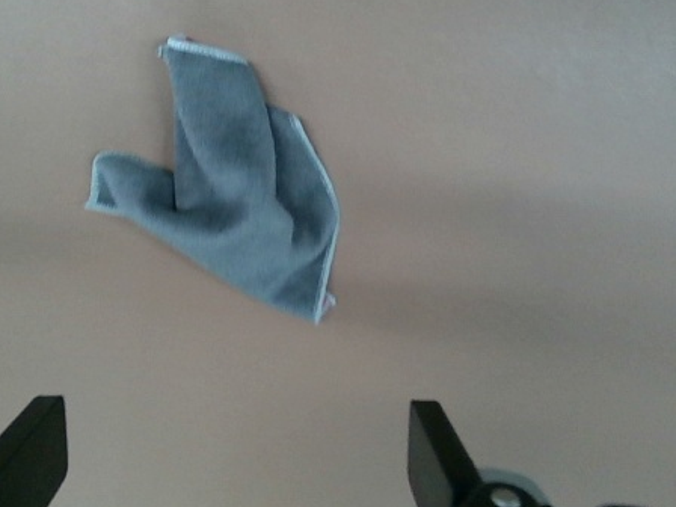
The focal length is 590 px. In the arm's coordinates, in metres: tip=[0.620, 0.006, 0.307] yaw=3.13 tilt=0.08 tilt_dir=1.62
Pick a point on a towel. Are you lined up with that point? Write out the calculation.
Towel: at (233, 189)
Where the gripper would land: (260, 212)
Error right in the image ≈ -0.019 m
Error up in the image ≈ 0.016 m
Image right, in the arm's axes = (cos(yaw), sin(yaw)) = (cos(3.13), sin(3.13)) = (-1.000, 0.012)
Image up, in the arm's axes = (-sin(yaw), cos(yaw)) = (-0.012, -1.000)
Move = error right × image right + error up × image up = -0.019 × (-1.000, 0.012) + 0.016 × (-0.012, -1.000) = (0.019, -0.016) m
Goal = tip + move = (0.620, 0.006) + (0.019, -0.016) = (0.639, -0.010) m
Distance to move = √(0.019² + (-0.016)²) = 0.025 m
Lined up (within 0.02 m)? 0.025 ≥ 0.02, so no
